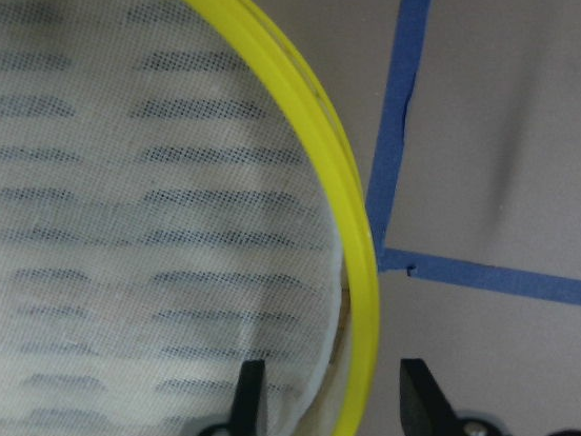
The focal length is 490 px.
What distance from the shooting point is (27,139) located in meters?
0.165

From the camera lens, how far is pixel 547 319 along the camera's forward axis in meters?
0.184

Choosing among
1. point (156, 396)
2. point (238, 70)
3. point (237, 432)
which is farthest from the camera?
point (156, 396)

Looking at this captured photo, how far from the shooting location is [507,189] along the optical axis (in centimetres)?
17.2

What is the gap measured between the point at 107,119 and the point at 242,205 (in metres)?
0.054

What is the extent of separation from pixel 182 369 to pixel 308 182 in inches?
3.62

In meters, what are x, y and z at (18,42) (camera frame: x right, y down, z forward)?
(-0.090, -0.058, 0.160)

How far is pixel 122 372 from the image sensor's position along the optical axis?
7.73 inches

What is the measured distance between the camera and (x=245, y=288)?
18.3 cm

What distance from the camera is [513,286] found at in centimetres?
18.1

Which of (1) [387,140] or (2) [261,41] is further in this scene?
(1) [387,140]

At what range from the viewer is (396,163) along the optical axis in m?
0.173

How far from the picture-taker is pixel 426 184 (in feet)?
0.570

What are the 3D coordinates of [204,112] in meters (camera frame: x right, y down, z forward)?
(-0.028, -0.035, 0.159)

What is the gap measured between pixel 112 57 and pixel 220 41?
37 mm

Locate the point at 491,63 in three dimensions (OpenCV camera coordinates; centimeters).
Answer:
(6.7, -5.2, 16.1)

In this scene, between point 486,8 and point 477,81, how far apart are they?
2.3 centimetres

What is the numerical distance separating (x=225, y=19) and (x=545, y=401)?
0.185m

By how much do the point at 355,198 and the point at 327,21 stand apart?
6.7 centimetres

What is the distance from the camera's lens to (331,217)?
0.534ft

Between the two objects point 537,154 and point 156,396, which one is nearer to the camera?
point 537,154

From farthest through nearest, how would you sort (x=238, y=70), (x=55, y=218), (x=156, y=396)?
(x=156, y=396), (x=55, y=218), (x=238, y=70)

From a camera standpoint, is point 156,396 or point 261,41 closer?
point 261,41
